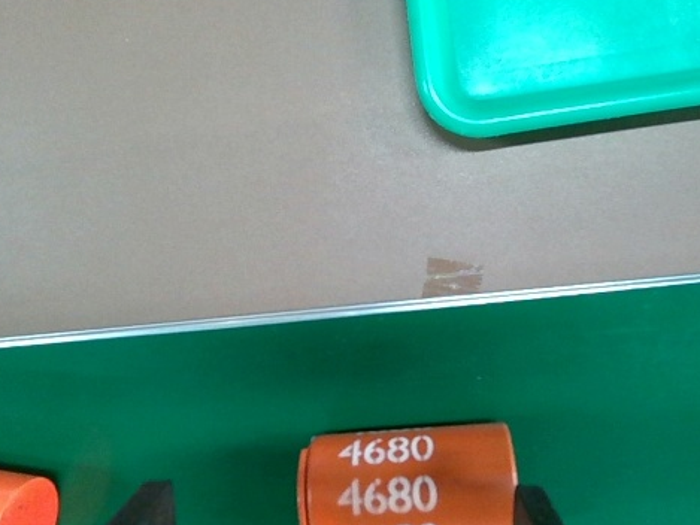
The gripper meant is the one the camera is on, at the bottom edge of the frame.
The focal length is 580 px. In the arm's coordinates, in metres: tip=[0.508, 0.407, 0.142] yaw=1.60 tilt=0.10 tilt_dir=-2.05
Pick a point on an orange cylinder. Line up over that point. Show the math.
Orange cylinder: pixel (408, 488)
Where the gripper would land: (374, 426)
Offset right in the picture ≈ 0.015 m
Offset up in the picture ≈ -0.016 m
Picture right, in the arm's axes = (cos(yaw), sin(yaw)) = (cos(1.60), sin(1.60)) = (-0.029, 1.000)
Picture up, in the arm's axes = (-sin(yaw), cos(yaw)) = (-1.000, -0.029)
Move = offset right × picture right + offset up × picture up = 0.015 × (-0.029, 1.000) + (-0.016) × (-1.000, -0.029) = (0.016, 0.015) m
Goal = tip + move = (0.508, 0.407) + (0.016, 0.015) = (0.524, 0.422) m
Length of the move = √(0.016² + 0.015²) = 0.022 m
Lined up already (within 0.02 m)? 0.022 ≥ 0.02, so no
